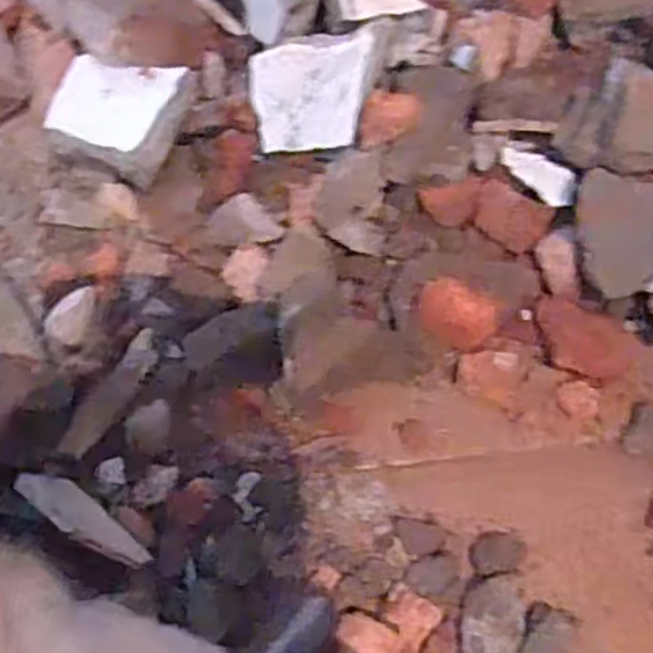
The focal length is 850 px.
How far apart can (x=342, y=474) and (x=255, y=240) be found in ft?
0.629

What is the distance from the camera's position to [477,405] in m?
0.645

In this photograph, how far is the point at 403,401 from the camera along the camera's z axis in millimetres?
645

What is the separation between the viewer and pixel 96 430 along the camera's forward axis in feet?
1.821

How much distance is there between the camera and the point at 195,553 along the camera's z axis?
1.886 feet

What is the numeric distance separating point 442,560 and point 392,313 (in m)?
0.187

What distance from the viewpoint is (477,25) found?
62.4 cm

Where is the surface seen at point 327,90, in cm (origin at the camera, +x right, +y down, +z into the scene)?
(0.0, -17.1, 61.9)

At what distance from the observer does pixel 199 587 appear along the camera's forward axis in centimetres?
56.3

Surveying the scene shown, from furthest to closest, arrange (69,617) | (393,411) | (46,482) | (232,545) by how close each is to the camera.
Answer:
(393,411) > (232,545) > (46,482) > (69,617)

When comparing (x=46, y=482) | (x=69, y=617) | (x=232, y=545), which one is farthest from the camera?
(x=232, y=545)

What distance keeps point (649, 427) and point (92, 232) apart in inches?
17.84

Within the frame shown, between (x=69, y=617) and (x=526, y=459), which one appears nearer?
(x=69, y=617)

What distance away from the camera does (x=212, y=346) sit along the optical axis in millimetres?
635

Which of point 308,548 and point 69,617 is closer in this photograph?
point 69,617

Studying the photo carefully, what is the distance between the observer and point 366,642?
555 millimetres

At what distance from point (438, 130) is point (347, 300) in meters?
0.143

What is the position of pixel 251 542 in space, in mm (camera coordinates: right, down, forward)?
(-53, 152, 589)

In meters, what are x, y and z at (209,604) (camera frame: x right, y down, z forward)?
(-0.078, 0.186, 0.559)

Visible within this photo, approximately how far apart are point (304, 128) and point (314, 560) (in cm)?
31.3

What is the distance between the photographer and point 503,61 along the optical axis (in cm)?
63.2

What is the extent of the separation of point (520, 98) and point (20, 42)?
0.399 metres
